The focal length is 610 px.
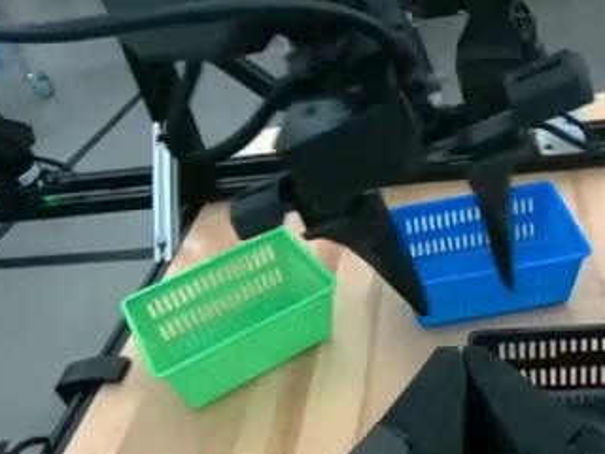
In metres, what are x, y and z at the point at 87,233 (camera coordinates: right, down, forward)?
(-0.827, 0.033, 2.577)

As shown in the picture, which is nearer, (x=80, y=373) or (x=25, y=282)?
(x=80, y=373)

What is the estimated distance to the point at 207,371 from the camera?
46.0cm

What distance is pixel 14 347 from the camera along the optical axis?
6.757ft

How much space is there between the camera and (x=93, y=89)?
3.80 meters

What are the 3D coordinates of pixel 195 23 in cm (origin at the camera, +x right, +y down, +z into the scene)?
(-3.2, -6.4, 20.6)

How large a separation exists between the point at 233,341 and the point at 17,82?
4.17 m

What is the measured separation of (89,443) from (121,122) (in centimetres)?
308.1

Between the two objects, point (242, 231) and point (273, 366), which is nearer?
point (242, 231)

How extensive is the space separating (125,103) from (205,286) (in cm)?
320.2

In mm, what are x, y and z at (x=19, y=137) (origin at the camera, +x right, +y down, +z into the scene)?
(-319, -101, 770)

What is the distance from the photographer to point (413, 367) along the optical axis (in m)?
0.46

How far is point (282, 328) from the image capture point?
1.548 ft

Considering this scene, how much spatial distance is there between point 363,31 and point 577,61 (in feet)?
0.29

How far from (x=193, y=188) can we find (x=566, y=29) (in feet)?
9.71

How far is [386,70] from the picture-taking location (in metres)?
0.24

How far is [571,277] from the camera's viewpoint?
44.4cm

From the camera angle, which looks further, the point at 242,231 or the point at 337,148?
the point at 242,231

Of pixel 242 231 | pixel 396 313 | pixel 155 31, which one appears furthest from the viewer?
pixel 396 313

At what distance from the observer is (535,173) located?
0.63m

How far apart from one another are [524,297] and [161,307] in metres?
0.30

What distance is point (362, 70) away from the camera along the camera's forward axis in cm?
24.8

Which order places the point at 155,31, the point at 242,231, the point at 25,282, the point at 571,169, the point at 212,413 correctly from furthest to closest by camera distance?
the point at 25,282 > the point at 571,169 > the point at 212,413 > the point at 242,231 > the point at 155,31
